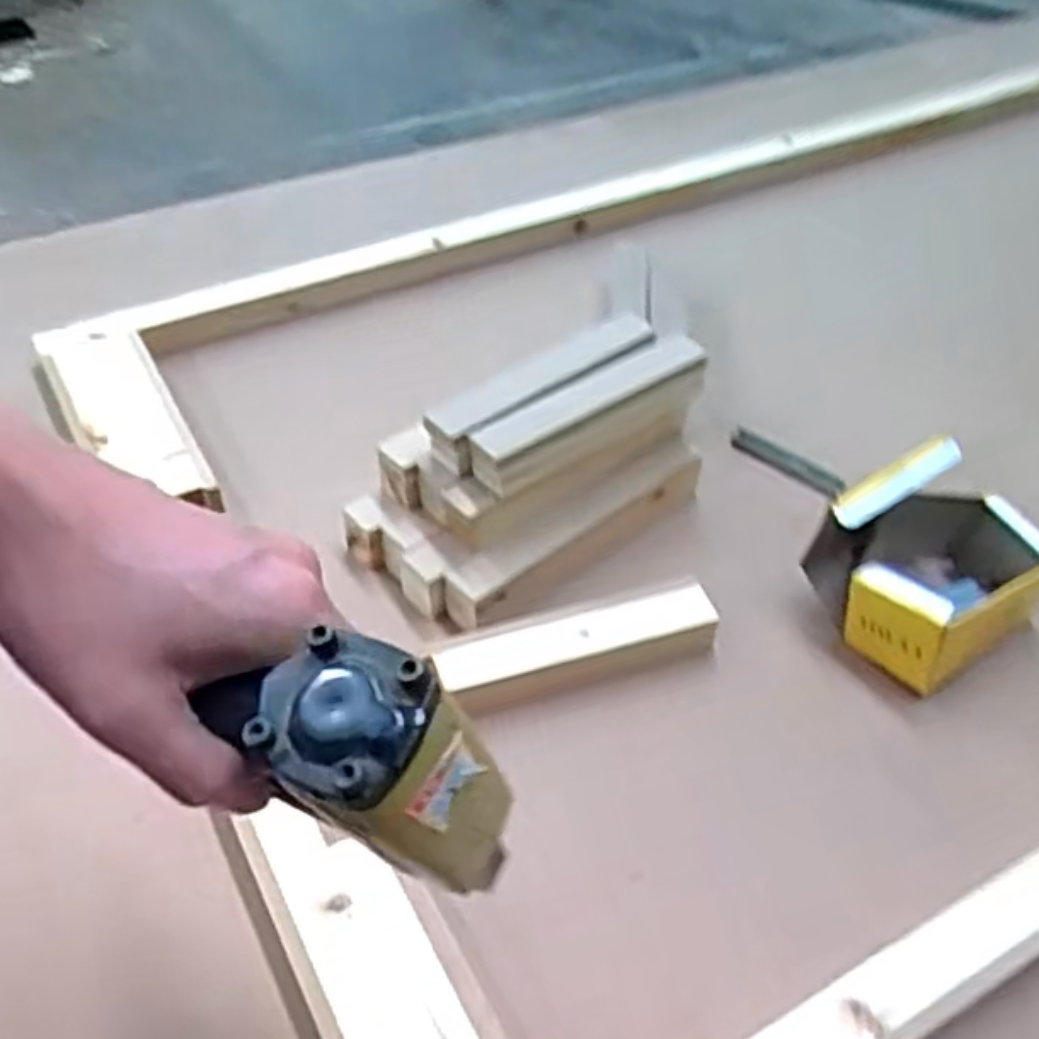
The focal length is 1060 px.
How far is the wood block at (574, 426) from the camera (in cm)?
72.4
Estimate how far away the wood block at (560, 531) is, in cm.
74.3
